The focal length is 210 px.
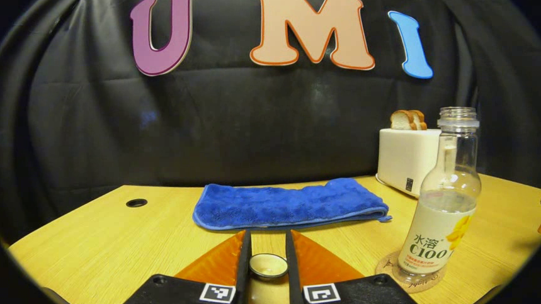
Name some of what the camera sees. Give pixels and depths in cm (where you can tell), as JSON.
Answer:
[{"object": "small beige teacup lid", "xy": [269, 265]}, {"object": "folded blue cloth", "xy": [290, 204], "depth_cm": 32.2}]

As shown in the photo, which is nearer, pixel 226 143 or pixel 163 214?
pixel 163 214

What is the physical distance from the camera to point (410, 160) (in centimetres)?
35.8

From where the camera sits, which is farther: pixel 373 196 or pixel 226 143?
pixel 226 143

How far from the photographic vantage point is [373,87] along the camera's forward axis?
472 millimetres

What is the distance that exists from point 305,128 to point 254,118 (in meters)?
0.128

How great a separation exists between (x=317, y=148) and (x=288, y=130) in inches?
3.63

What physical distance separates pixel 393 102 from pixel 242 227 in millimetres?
531

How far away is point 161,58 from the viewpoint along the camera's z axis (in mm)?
382

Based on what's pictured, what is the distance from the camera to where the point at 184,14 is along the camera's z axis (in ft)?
0.991

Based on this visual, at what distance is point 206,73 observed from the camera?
1.409 feet

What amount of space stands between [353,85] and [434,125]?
1.151ft

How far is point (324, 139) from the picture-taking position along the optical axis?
0.500 metres

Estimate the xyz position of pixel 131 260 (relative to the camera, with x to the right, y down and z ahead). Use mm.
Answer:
(-182, 165, 182)

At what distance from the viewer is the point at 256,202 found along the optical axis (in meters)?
0.340

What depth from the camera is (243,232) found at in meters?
0.152

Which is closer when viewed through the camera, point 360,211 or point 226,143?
point 360,211

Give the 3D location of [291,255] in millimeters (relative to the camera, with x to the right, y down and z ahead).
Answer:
(13, 75, 112)
